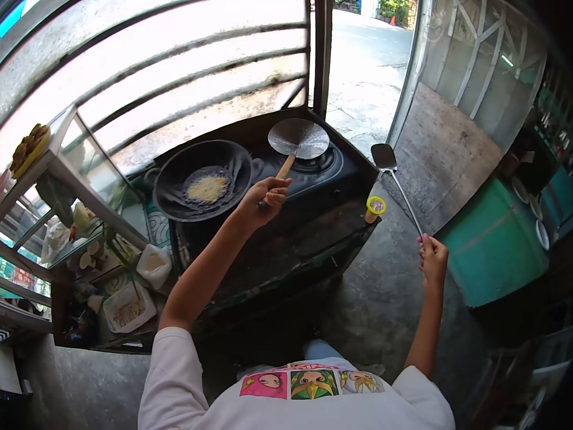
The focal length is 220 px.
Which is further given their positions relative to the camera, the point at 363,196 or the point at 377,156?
the point at 363,196

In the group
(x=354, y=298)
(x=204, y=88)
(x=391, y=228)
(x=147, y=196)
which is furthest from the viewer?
(x=391, y=228)

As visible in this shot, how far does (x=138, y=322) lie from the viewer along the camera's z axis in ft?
1.796

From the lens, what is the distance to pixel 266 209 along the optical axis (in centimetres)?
38.0

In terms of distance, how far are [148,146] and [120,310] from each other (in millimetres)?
661

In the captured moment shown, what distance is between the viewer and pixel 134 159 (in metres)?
0.707

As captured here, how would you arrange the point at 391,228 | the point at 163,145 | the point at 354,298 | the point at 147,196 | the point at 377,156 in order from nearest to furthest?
1. the point at 377,156
2. the point at 163,145
3. the point at 147,196
4. the point at 354,298
5. the point at 391,228

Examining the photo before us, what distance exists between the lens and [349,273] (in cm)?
147.7

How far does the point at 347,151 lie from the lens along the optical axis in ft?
2.904

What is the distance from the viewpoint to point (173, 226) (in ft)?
2.607

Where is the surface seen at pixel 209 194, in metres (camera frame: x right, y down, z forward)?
(-0.269, -0.072, 0.738)

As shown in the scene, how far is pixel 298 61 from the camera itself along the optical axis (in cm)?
74.4

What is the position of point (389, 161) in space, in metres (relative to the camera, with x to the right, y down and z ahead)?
(0.288, -0.147, 0.549)

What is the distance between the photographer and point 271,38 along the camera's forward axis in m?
0.610

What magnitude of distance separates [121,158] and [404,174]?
181.9cm

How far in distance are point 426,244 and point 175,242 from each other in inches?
32.54

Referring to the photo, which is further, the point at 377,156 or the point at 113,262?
the point at 113,262

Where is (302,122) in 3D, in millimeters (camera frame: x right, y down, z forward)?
(55, -285, 636)

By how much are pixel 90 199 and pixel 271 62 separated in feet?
2.751

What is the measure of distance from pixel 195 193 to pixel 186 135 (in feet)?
0.819

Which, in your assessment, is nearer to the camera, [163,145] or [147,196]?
[163,145]

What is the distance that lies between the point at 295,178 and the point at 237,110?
0.627m

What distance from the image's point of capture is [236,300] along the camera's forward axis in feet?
2.294
